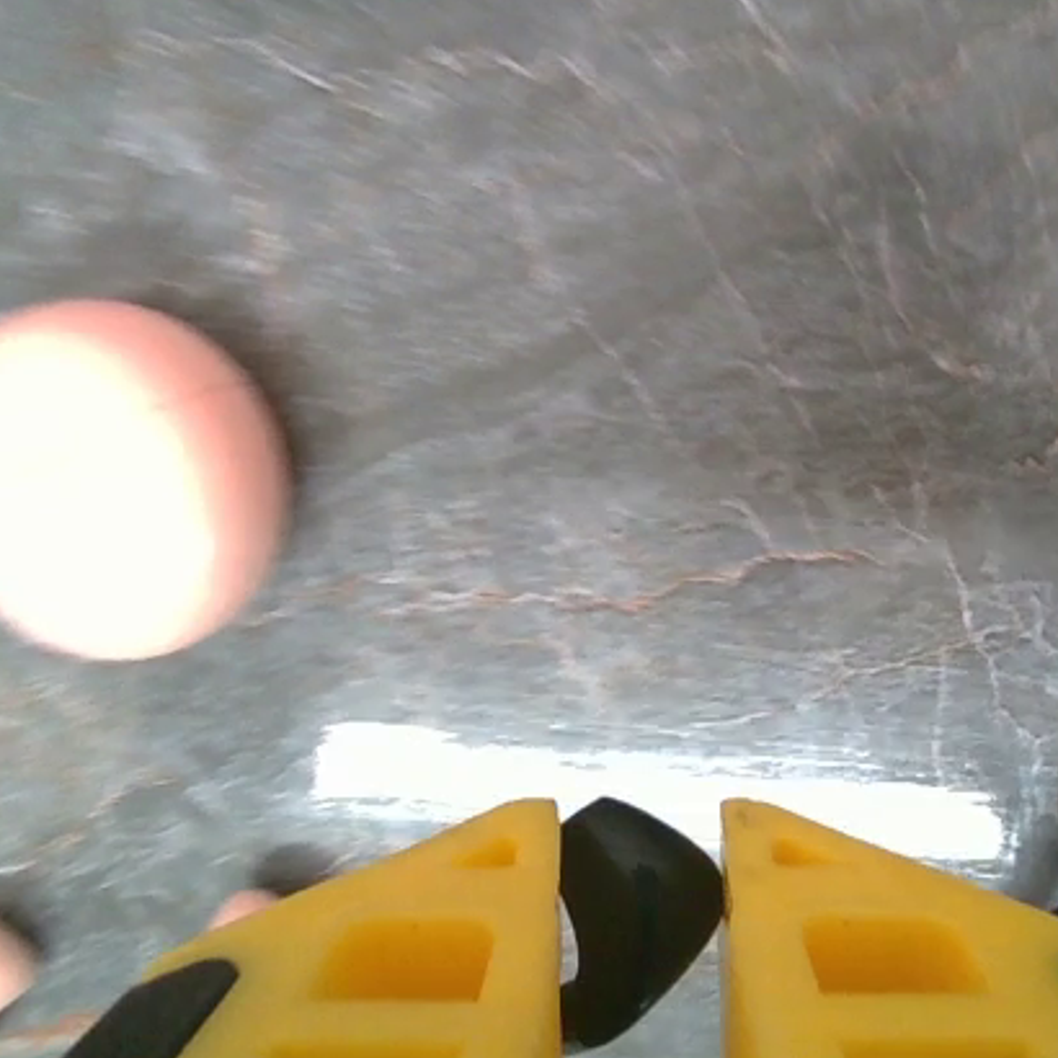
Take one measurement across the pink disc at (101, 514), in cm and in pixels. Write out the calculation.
Real span ≈ 4.8 cm
Opposite edges: (101, 300), (101, 659)
Apparent span = 659 − 300 = 359 px
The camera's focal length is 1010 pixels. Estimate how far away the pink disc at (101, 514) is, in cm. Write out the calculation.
Distance from the camera = focal length × real span / apparent span = 1010 × 4.8 / 359 = 13.5 cm
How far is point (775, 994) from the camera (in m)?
0.060
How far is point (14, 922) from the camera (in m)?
0.176
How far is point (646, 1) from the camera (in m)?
0.119
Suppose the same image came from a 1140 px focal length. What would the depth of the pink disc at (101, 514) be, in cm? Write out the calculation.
Distance from the camera = focal length × real span / apparent span = 1140 × 4.8 / 359 = 15.2 cm
